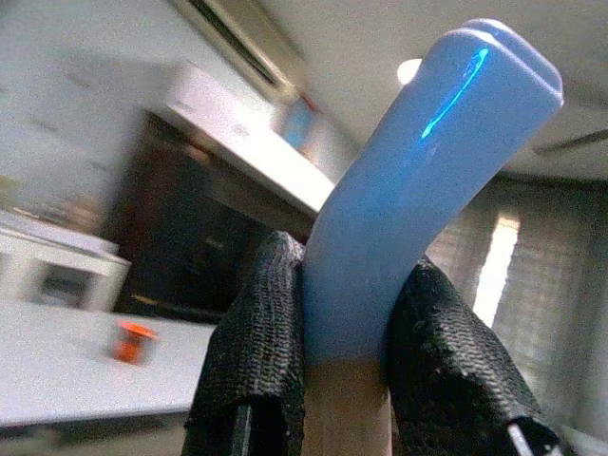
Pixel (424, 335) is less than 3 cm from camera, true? no
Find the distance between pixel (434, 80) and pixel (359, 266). ~3.7 cm
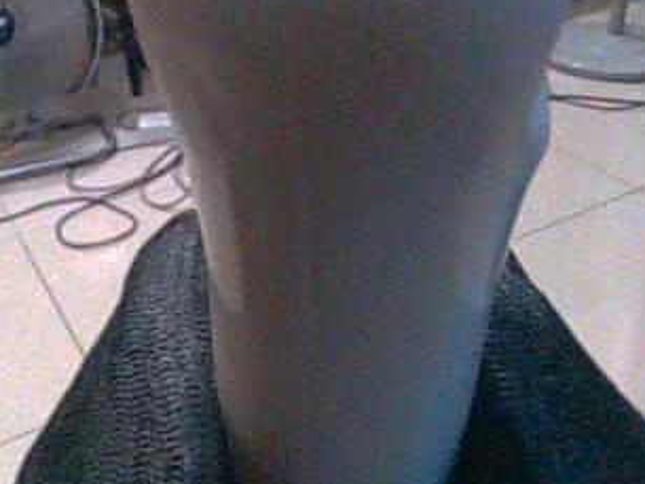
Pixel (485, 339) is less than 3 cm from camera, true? no
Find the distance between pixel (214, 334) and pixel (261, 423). ~0.7 cm
